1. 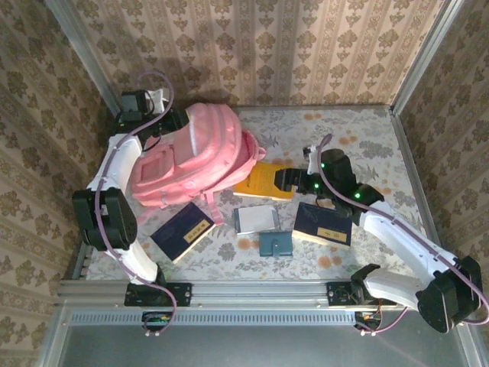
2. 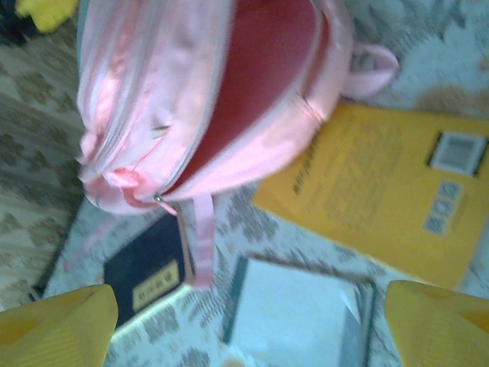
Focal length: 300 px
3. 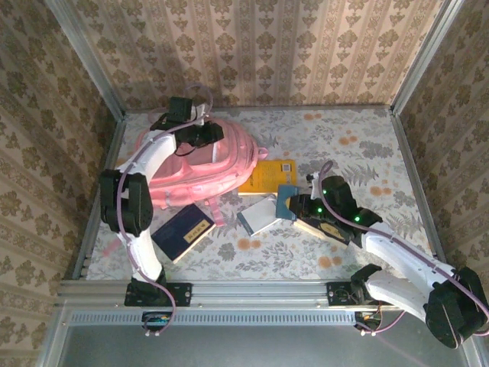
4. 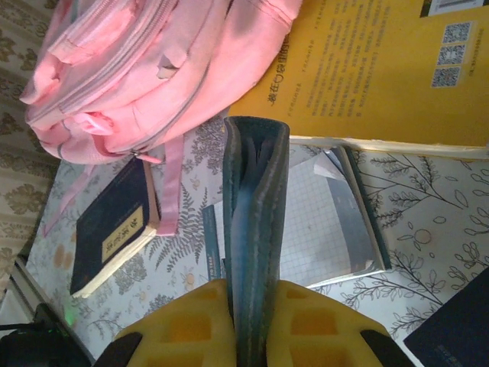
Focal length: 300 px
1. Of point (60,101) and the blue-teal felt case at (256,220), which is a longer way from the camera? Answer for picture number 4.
point (60,101)
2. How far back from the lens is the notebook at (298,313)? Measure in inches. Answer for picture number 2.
11
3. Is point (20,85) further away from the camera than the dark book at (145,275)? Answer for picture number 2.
Yes
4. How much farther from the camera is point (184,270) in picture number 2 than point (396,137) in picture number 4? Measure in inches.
8
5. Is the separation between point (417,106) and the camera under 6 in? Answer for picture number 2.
No
